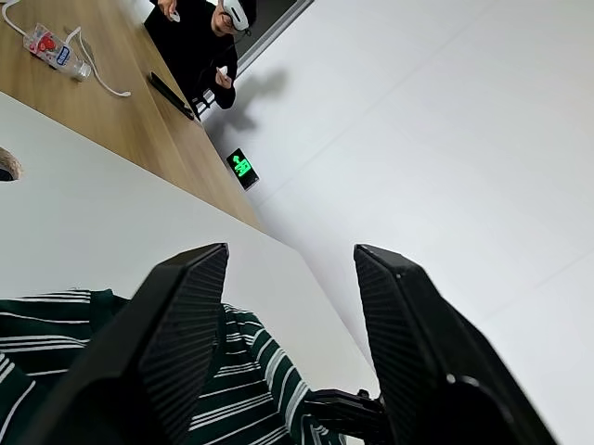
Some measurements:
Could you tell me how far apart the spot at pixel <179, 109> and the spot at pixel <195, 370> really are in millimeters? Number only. 889
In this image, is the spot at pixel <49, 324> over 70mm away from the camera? Yes
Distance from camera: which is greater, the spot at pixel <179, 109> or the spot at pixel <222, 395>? spot at pixel <179, 109>
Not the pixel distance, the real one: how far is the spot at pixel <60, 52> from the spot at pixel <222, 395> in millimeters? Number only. 528
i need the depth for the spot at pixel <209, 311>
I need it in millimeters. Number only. 85
